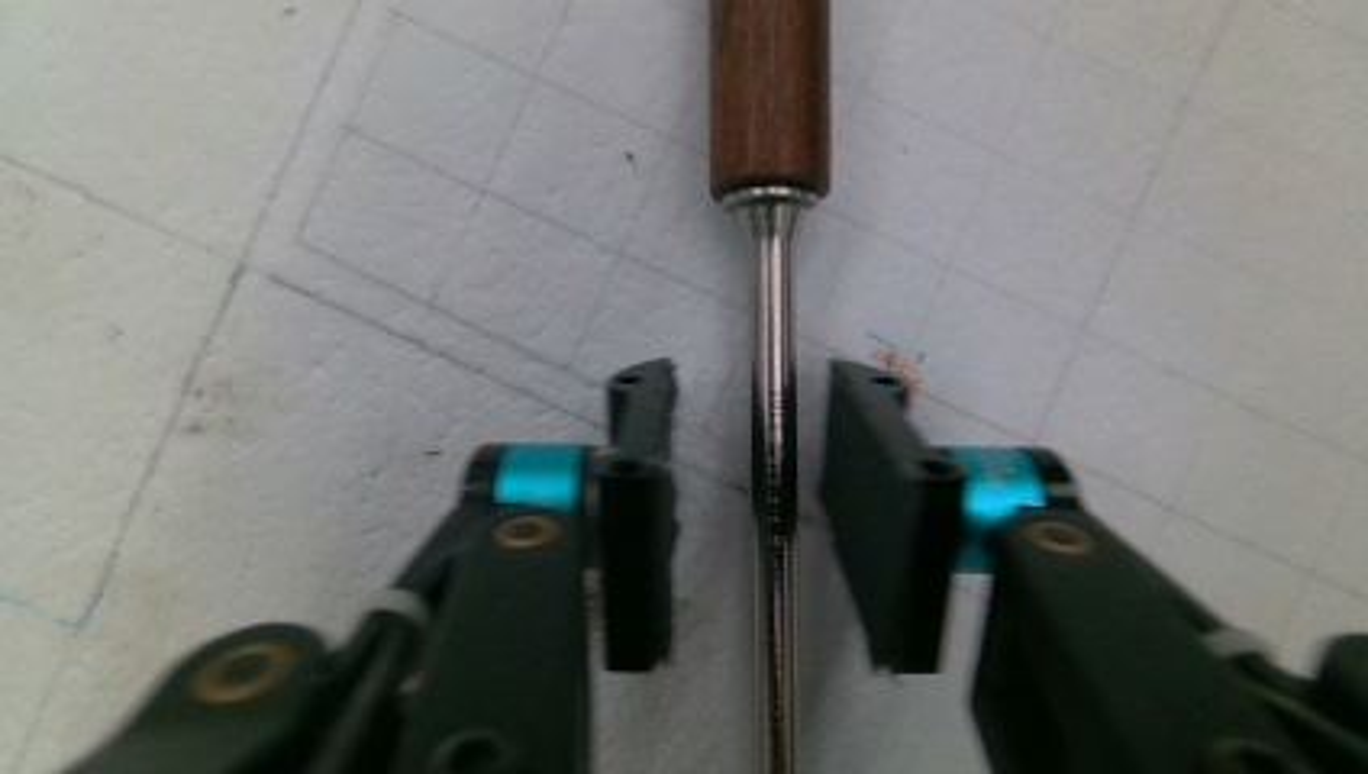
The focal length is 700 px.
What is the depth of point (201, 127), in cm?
11.0
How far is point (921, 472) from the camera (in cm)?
6.9
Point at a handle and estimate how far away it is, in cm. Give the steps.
Position in the image: (772, 46)
Opposite edges: (711, 99), (827, 99)
Apparent span = 827 - 711 = 116 px
Real span ~ 1.6 cm
Depth = focal length * real span / apparent span = 700 * 1.6 / 116 = 9.7 cm
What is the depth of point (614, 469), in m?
0.07
